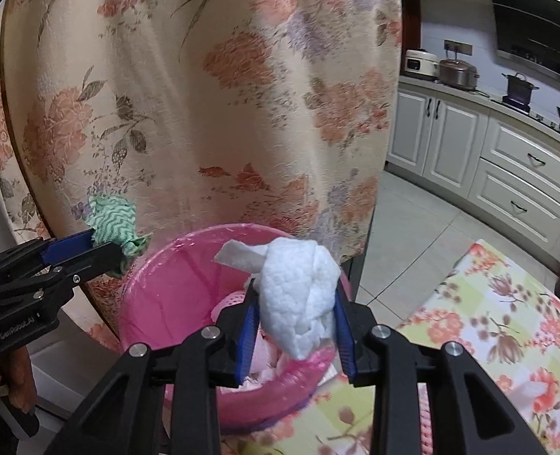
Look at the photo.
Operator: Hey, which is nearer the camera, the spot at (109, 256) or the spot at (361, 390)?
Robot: spot at (109, 256)
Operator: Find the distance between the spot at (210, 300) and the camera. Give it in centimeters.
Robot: 38.4
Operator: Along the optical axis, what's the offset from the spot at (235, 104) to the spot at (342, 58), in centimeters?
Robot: 4.8
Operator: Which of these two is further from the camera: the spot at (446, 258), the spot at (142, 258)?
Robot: spot at (446, 258)
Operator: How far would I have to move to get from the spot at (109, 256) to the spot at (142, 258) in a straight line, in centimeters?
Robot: 18.1
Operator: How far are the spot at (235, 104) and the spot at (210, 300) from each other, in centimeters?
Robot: 29.7
